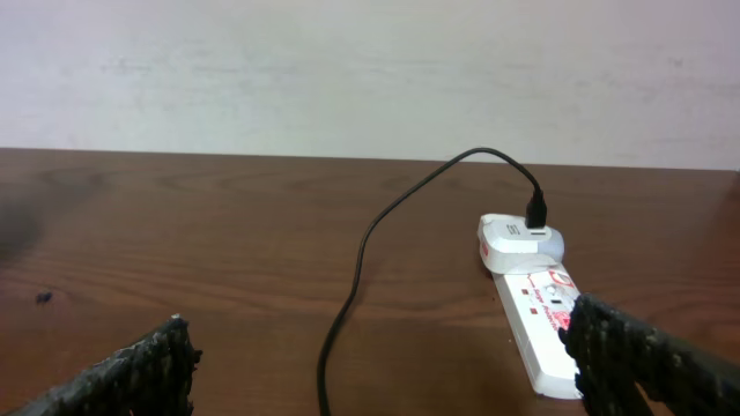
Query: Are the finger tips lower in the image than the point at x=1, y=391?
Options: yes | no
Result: no
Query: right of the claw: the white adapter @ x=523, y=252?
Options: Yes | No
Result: Yes
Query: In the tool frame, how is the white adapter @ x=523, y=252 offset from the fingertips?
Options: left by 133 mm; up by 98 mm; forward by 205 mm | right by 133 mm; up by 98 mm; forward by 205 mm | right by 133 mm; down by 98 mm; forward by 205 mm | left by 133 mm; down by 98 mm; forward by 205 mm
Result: right by 133 mm; down by 98 mm; forward by 205 mm
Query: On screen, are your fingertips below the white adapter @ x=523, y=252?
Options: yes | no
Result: yes
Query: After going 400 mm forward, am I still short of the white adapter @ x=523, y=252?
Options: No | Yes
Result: No
